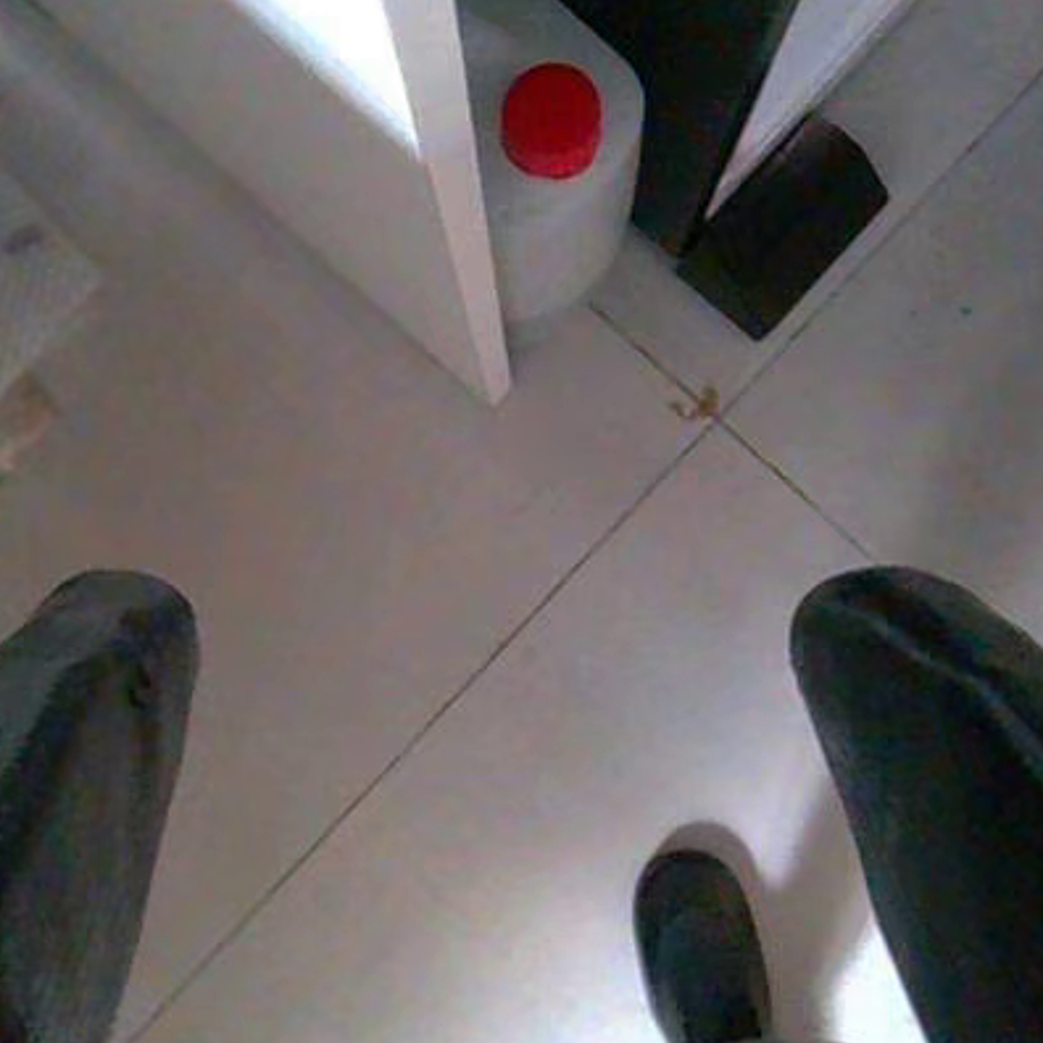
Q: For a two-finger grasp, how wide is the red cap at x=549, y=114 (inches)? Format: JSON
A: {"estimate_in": 1.6}
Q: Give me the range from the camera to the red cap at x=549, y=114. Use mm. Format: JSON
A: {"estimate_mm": 448}
